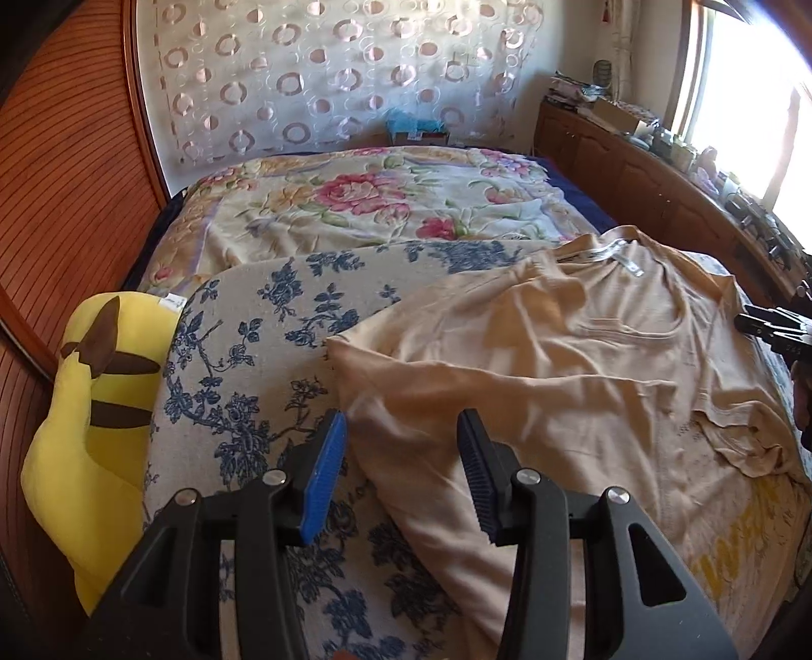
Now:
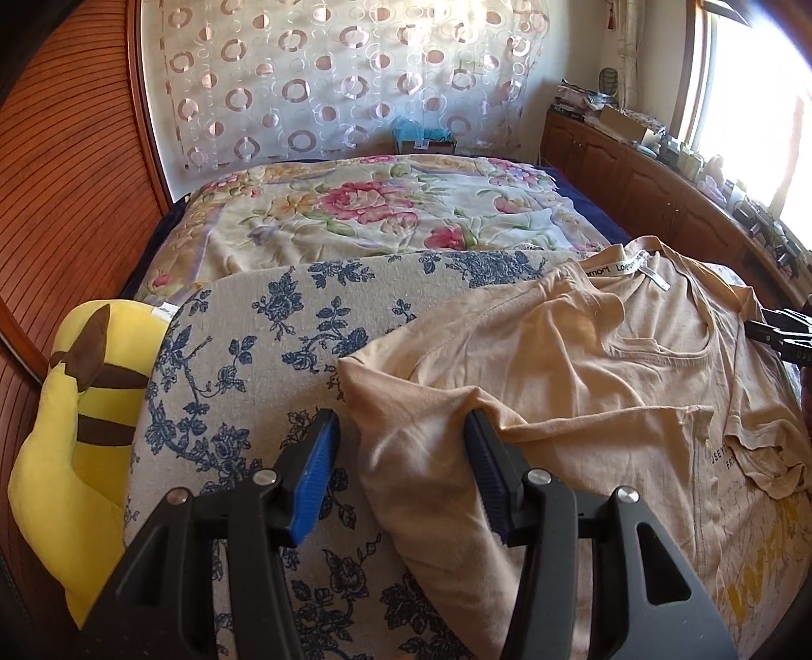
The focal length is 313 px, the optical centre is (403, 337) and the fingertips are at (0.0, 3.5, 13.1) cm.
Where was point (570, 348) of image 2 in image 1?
[536, 326]
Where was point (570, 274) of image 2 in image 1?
[540, 261]
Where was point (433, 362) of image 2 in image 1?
[413, 337]
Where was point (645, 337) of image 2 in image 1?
[612, 318]
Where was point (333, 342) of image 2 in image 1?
[328, 322]
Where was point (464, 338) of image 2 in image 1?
[441, 318]
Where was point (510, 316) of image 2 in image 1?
[482, 298]
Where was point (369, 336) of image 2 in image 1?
[359, 316]
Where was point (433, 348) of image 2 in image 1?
[413, 326]
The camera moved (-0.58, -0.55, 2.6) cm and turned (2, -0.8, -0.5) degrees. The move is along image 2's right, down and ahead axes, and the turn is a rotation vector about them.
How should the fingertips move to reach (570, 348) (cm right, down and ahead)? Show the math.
Same point in image 1: (536, 326)
Lens distortion: too large to triangulate
Estimated depth ≈ 14.0 cm
Right of the camera ≈ 8.3 cm
Down from the camera ≈ 0.5 cm
Offset = (right, down, depth) − fingertips = (8.3, 0.5, 14.0) − (0.0, 3.5, 13.1) = (8.3, -3.0, 0.9) cm
If I closed now, would that point be between the fingertips? no
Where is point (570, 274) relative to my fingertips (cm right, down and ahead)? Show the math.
Same point in image 1: (540, 261)
Lens distortion: too large to triangulate
Estimated depth ≈ 17.0 cm
Right of the camera ≈ 10.2 cm
Down from the camera ≈ -3.9 cm
Offset = (right, down, depth) − fingertips = (10.2, -3.9, 17.0) − (0.0, 3.5, 13.1) = (10.2, -7.4, 3.9) cm
If I closed now, would that point be between the fingertips? no
